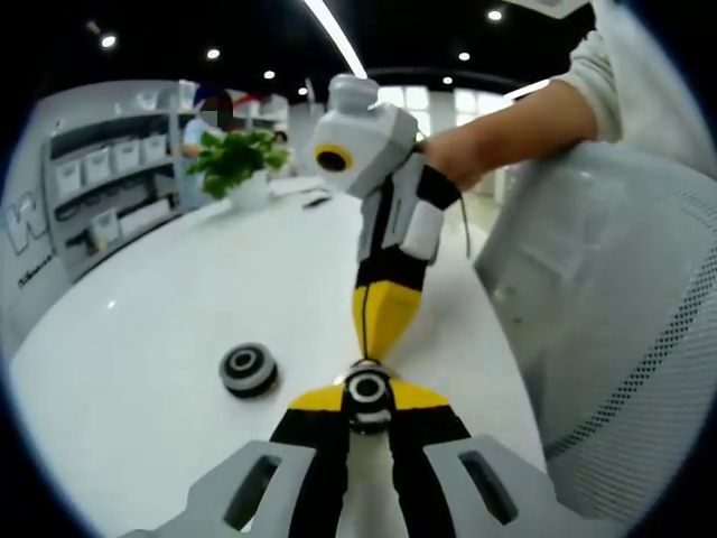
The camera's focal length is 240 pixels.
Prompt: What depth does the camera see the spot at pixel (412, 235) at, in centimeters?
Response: 13.0cm

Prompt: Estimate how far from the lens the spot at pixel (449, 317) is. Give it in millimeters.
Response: 199mm

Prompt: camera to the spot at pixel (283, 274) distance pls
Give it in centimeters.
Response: 29.3cm

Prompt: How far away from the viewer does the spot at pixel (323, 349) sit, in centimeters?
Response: 17.7cm

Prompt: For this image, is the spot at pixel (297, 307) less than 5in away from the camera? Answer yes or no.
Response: no

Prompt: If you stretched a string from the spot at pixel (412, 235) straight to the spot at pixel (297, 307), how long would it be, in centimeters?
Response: 14.4cm

